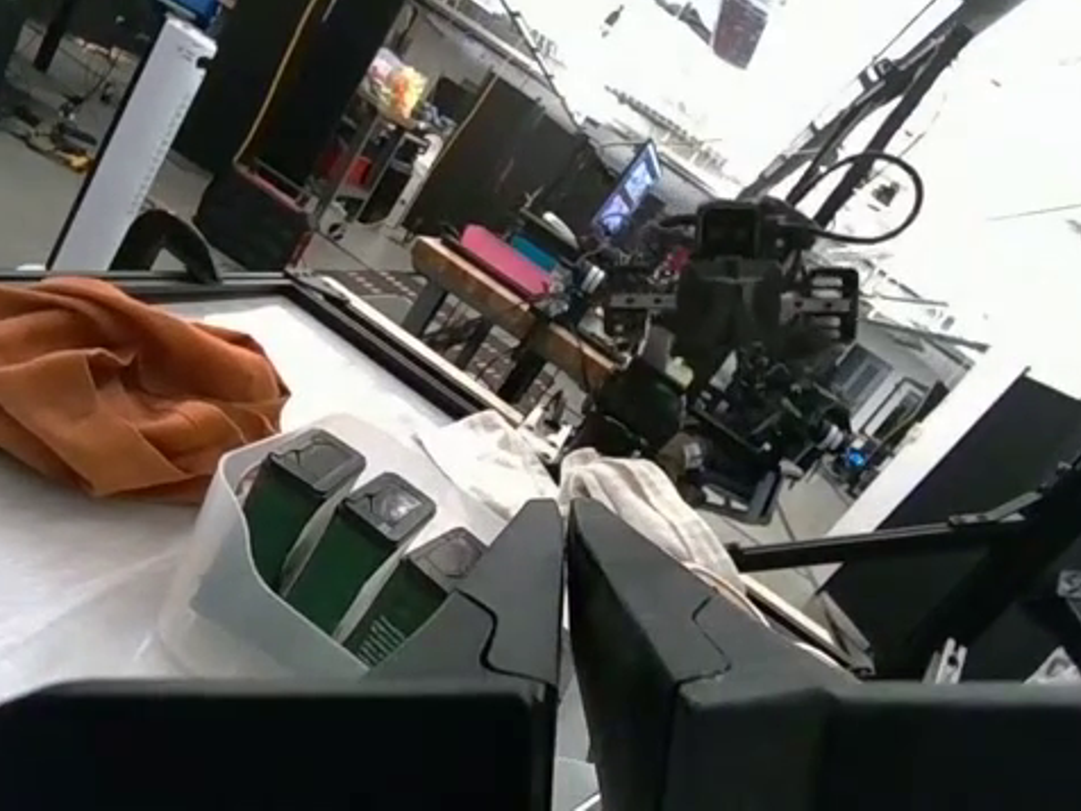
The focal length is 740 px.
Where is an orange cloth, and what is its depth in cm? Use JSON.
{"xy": [48, 369], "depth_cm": 31.9}
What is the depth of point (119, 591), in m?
0.313
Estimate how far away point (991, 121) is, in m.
3.752
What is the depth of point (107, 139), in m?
2.195
